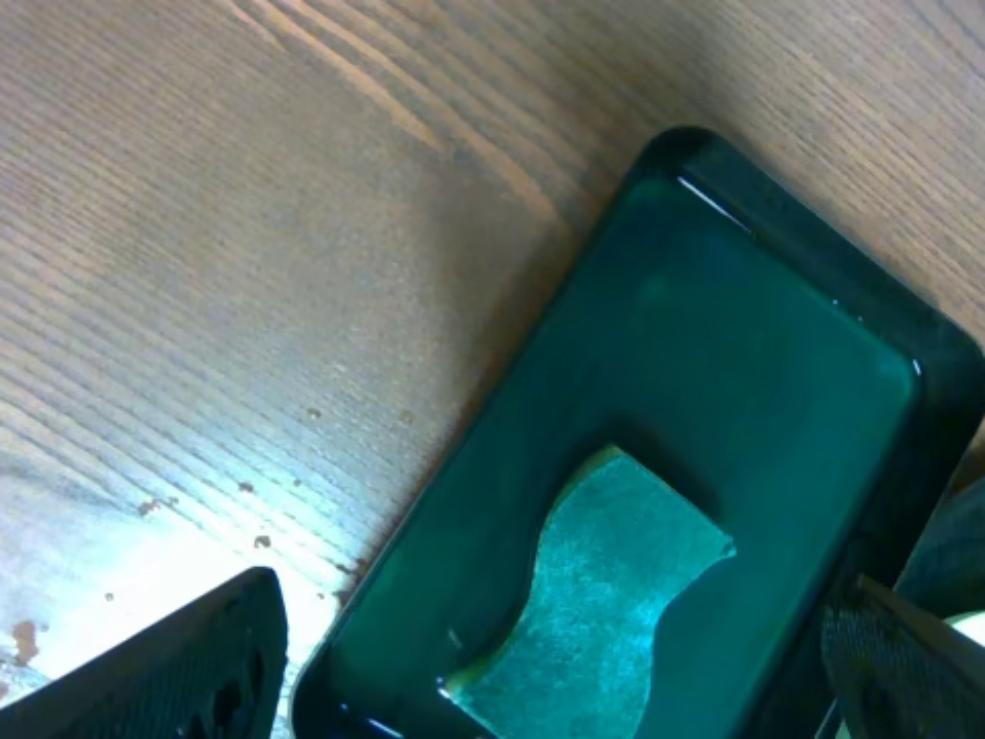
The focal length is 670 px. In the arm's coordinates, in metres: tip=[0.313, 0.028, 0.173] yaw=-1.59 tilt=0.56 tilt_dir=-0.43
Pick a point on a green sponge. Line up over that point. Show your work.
Green sponge: at (559, 686)
Going straight down, the gripper lands at: (444, 474)
Offset right in the picture ≈ 0.040 m
Offset up in the picture ≈ -0.077 m
Picture right, in the arm's axes = (cos(yaw), sin(yaw)) = (cos(-1.59), sin(-1.59)) = (-0.019, -1.000)
Picture up, in the arm's axes = (-sin(yaw), cos(yaw)) = (1.000, -0.019)
Move = offset right * picture right + offset up * picture up = 0.040 * (-0.019, -1.000) + (-0.077) * (1.000, -0.019) = (-0.078, -0.039) m
New position = tip + move = (0.313, 0.028) + (-0.078, -0.039) = (0.235, -0.011) m
Length of the move = sqrt((-0.078)^2 + (-0.039)^2) = 0.087 m
Already lined up (within 0.02 m)? 0.087 >= 0.02, so no
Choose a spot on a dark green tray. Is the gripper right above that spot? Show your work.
Dark green tray: at (737, 352)
Going straight down, the gripper lands at: (444, 474)
Offset right in the picture ≈ 0.129 m
Offset up in the picture ≈ 0.052 m
Picture right, in the arm's axes = (cos(yaw), sin(yaw)) = (cos(-1.59), sin(-1.59)) = (-0.019, -1.000)
Picture up, in the arm's axes = (-sin(yaw), cos(yaw)) = (1.000, -0.019)
Move = offset right * picture right + offset up * picture up = 0.129 * (-0.019, -1.000) + 0.052 * (1.000, -0.019) = (0.050, -0.130) m
New position = tip + move = (0.313, 0.028) + (0.050, -0.130) = (0.363, -0.102) m
Length of the move = sqrt(0.050^2 + (-0.130)^2) = 0.139 m
Lined up (within 0.02 m)? 0.139 >= 0.02, so no
